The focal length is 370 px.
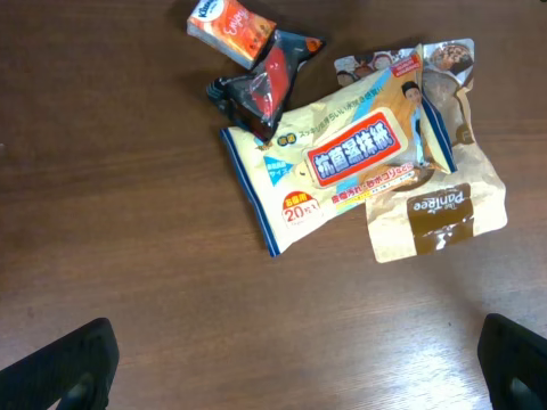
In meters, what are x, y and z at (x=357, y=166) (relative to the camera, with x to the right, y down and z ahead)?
(0.080, -0.036, 0.347)

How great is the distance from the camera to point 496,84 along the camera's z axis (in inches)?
17.13

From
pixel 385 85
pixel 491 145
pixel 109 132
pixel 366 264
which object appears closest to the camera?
pixel 385 85

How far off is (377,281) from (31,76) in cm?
40.2

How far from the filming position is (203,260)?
0.374 metres

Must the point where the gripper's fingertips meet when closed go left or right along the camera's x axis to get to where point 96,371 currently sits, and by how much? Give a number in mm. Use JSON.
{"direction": "left", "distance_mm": 47}

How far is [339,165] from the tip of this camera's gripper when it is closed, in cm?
27.4

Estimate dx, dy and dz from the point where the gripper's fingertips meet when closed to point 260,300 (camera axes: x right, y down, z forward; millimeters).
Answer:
(-19, 63, 284)

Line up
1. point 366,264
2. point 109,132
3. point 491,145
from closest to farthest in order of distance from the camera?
point 109,132
point 366,264
point 491,145

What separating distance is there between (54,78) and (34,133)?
5.7 cm

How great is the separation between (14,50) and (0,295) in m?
0.229

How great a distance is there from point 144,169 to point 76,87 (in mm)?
101

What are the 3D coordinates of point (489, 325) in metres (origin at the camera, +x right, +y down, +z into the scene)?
(0.054, 0.030, 0.088)

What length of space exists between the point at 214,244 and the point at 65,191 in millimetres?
148

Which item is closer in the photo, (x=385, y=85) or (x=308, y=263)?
(x=385, y=85)

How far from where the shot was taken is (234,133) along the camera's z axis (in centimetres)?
37.1

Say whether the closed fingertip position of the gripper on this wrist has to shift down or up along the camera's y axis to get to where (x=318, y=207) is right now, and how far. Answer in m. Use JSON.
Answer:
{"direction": "up", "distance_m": 0.031}

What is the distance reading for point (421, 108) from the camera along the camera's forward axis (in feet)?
1.103

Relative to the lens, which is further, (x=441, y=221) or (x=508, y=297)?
(x=508, y=297)

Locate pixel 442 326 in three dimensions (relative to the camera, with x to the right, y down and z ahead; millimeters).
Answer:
(191, 137, 404)

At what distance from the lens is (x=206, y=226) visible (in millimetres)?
377

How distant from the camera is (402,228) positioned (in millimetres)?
390

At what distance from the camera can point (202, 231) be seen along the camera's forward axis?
37.6 centimetres

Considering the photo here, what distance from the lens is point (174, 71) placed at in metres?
0.384

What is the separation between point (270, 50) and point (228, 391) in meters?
0.339

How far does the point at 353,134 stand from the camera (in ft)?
1.152

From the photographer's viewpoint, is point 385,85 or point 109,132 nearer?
point 385,85
